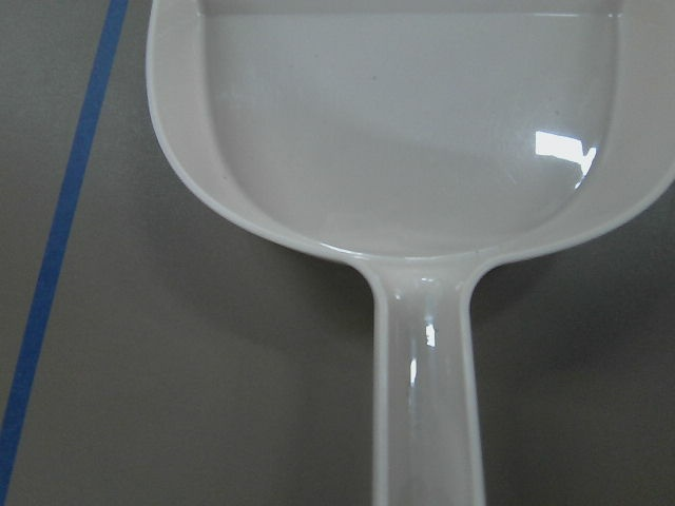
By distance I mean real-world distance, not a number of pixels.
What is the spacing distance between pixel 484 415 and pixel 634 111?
0.503 ft

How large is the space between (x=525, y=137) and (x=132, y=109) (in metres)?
0.195

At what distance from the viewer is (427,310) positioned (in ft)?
0.587

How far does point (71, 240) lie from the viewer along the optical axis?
0.782ft

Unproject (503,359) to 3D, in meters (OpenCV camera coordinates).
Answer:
(0.073, 0.046, 0.217)

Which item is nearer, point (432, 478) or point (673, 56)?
point (432, 478)

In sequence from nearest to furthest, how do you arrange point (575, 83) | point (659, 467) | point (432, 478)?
point (432, 478) < point (659, 467) < point (575, 83)

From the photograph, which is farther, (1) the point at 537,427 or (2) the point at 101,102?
(2) the point at 101,102

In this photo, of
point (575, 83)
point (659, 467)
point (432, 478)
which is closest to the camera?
point (432, 478)

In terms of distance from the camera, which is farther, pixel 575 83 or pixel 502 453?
pixel 575 83

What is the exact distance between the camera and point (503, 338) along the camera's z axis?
0.218 metres

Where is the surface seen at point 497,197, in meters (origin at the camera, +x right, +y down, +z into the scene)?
(0.074, -0.027, 0.228)

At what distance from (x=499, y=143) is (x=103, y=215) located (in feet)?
0.635

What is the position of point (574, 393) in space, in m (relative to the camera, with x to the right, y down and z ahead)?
(0.103, 0.060, 0.213)

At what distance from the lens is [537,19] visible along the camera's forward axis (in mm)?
242

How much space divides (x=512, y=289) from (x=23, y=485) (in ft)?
0.779

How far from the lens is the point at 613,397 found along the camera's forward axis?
21.2cm

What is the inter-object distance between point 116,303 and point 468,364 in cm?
16.2

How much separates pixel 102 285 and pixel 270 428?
0.104 m

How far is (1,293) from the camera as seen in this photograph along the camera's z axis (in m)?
0.236

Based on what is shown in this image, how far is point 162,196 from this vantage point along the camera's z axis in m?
0.240

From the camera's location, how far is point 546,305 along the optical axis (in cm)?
22.0

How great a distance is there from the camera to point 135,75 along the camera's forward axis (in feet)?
0.827
